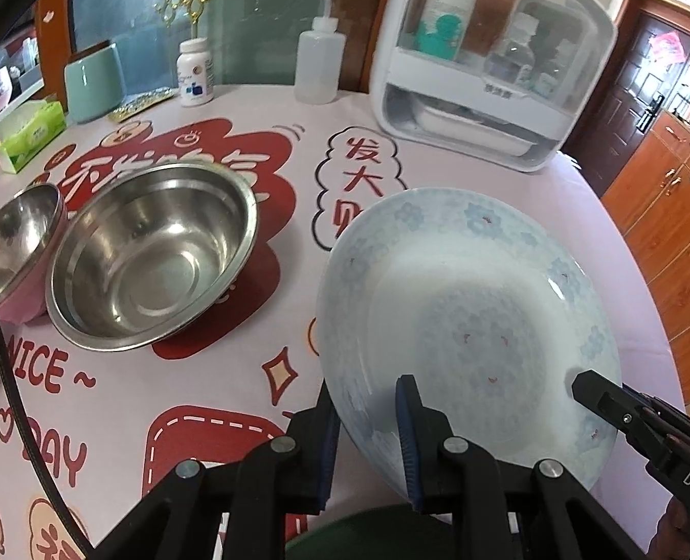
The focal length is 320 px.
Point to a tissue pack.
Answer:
(31, 134)

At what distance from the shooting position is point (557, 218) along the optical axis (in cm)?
31.9

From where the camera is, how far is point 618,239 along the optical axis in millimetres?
333

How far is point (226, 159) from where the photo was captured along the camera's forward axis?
0.291 meters

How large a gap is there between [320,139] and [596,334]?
0.322 meters

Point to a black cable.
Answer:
(8, 369)

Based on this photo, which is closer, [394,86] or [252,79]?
[394,86]

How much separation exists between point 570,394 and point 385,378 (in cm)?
11.4

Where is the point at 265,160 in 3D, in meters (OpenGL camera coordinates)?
(-0.081, 0.122, -0.295)

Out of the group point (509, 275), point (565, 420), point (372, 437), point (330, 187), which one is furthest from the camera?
point (330, 187)

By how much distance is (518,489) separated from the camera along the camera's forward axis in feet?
0.186

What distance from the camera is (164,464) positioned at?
13.2 cm

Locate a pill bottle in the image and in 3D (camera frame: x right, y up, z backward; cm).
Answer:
(195, 72), at (-20.8, 28.9, -32.8)

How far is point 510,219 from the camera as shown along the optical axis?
173 mm

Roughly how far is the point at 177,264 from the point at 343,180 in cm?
16.7

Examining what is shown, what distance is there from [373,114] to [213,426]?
408 millimetres

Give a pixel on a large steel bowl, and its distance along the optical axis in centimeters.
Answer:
(154, 256), 20.5 centimeters

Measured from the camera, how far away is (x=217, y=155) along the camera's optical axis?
295mm

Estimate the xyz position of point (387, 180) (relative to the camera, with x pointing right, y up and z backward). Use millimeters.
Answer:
(41, 99, -299)

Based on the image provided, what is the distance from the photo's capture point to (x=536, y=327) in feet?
0.519

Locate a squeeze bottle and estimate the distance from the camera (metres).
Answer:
(318, 62), 0.344 metres

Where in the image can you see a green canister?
(95, 83)

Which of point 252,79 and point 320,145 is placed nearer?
point 320,145
